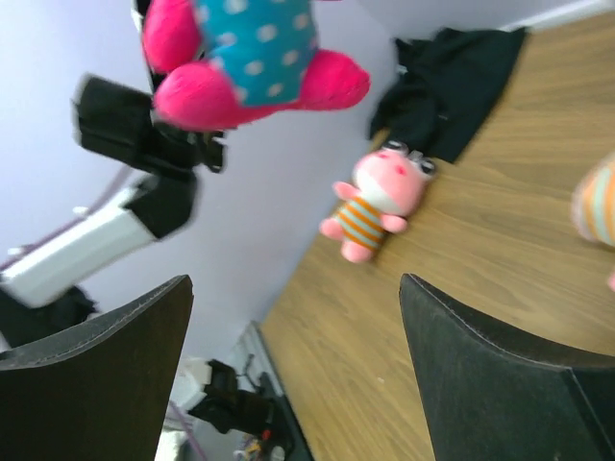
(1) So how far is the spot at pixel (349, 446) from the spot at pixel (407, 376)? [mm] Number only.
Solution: 119
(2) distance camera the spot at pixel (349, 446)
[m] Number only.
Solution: 0.472
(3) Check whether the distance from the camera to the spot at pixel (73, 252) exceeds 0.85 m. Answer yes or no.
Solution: no
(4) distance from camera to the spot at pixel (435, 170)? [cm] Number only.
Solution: 59.9
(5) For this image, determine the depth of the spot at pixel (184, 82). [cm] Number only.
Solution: 19.8
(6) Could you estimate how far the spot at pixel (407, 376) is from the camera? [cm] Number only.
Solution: 45.2
